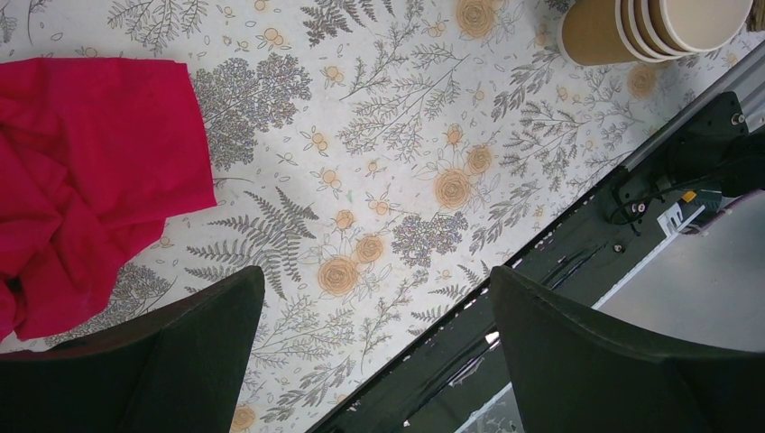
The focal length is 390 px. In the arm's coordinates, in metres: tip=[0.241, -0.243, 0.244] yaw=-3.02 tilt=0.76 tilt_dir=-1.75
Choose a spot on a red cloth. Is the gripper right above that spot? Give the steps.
Red cloth: pixel (105, 157)
Spot straight below the gripper: (314, 203)
Error right in the image ≈ -0.166 m
Error up in the image ≈ 0.042 m
Image right, in the arm's axes = (cos(yaw), sin(yaw)) = (cos(-3.02), sin(-3.02)) = (-0.993, -0.121)
Image up, in the arm's axes = (-sin(yaw), cos(yaw)) = (0.121, -0.993)
Move = error right × image right + error up × image up = -0.166 × (-0.993, -0.121) + 0.042 × (0.121, -0.993) = (0.170, -0.022) m
Goal = tip + move = (0.241, -0.243) + (0.170, -0.022) = (0.411, -0.265) m
Length of the move = √(0.170² + (-0.022)²) = 0.171 m
Lined up (within 0.02 m)? 0.171 ≥ 0.02, so no
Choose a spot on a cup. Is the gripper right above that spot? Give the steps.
Cup: pixel (696, 24)
Spot straight below the gripper: (314, 203)
Error right in the image ≈ 0.274 m
Error up in the image ≈ 0.145 m
Image right, in the arm's axes = (cos(yaw), sin(yaw)) = (cos(-3.02), sin(-3.02)) = (-0.993, -0.121)
Image up, in the arm's axes = (-sin(yaw), cos(yaw)) = (0.121, -0.993)
Move = error right × image right + error up × image up = 0.274 × (-0.993, -0.121) + 0.145 × (0.121, -0.993) = (-0.255, -0.177) m
Goal = tip + move = (0.241, -0.243) + (-0.255, -0.177) = (-0.014, -0.420) m
Length of the move = √((-0.255)² + (-0.177)²) = 0.310 m
Lined up (within 0.02 m)? 0.310 ≥ 0.02, so no
